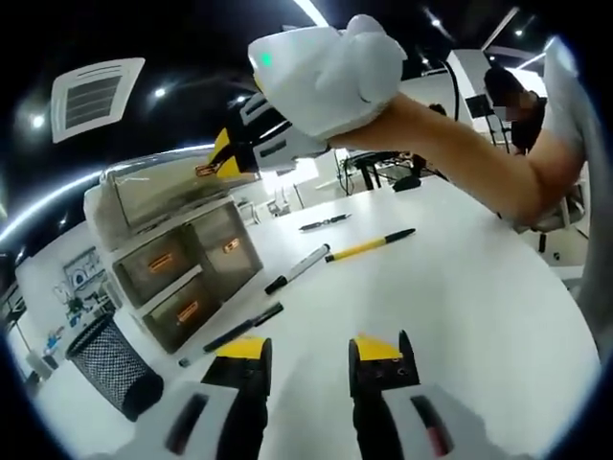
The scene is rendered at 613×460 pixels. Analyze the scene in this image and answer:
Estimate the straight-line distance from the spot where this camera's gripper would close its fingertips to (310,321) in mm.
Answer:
68

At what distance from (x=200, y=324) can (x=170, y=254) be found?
0.100 meters

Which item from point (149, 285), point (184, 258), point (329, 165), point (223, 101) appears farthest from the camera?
point (329, 165)

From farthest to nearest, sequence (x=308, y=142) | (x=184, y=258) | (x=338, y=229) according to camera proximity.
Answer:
1. (x=338, y=229)
2. (x=184, y=258)
3. (x=308, y=142)

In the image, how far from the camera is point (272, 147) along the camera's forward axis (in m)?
0.155

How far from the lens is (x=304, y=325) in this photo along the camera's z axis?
0.185 m

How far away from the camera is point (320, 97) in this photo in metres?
0.078

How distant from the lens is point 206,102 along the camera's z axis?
237.7cm

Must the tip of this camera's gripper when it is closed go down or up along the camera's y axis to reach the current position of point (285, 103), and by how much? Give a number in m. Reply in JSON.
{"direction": "up", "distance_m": 0.120}

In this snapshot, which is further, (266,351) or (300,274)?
(300,274)

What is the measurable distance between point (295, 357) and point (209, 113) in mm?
3974

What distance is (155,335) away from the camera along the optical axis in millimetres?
168

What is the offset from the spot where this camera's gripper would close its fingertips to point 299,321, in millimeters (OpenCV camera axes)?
(-9, 28, 69)

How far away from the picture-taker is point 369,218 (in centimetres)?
43.2

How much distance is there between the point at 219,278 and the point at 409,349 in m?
0.257

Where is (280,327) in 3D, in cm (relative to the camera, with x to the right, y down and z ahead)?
(-3.1, 8.6, 19.4)

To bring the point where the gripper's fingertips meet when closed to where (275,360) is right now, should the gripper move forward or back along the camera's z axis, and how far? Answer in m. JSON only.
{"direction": "forward", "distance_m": 0.026}

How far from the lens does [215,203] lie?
28.6cm

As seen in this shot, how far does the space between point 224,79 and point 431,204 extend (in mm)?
3308

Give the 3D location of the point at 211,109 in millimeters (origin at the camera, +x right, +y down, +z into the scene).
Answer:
(-1740, -2339, 2664)

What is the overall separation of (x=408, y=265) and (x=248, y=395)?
0.203 meters

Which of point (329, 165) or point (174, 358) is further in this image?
point (329, 165)

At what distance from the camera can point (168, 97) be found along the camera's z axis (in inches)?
66.11

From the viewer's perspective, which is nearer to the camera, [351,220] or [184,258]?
[184,258]

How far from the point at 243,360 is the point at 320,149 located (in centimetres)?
14.7

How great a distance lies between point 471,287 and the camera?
5.17 inches

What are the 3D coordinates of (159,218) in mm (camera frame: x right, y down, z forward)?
(-190, -31, 202)
